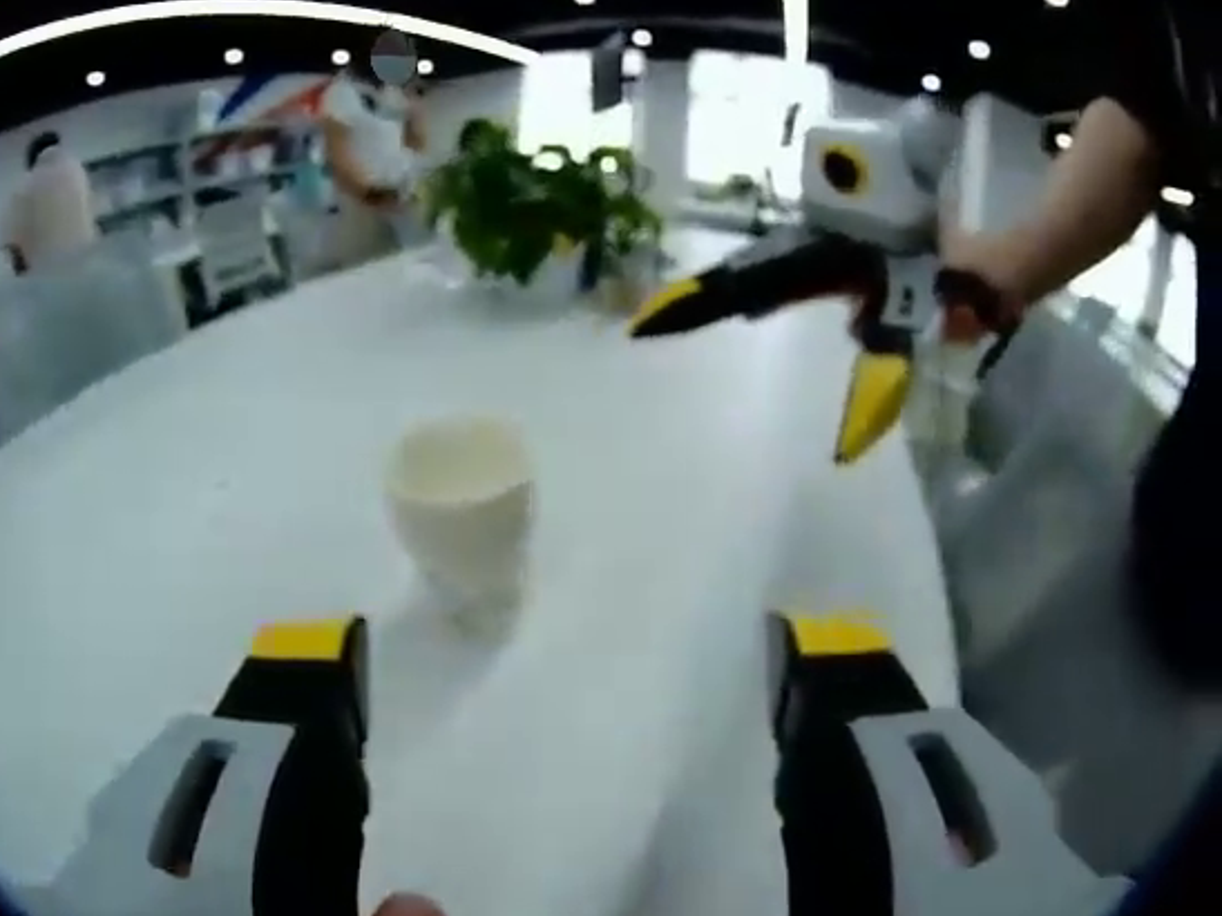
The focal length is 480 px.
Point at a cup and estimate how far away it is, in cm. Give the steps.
Pixel: (459, 472)
Edge pixels: (394, 526), (530, 526)
Size in the image = 530 − 394 = 136 px
Physical size ≈ 6.7 cm
Distance = focal length × physical size / size in the image = 480 × 6.7 / 136 = 23.6 cm
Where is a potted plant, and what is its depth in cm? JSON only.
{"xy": [539, 215], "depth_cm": 66.3}
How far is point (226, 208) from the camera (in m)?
2.02
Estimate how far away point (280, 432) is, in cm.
45.0
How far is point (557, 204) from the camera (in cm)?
65.6
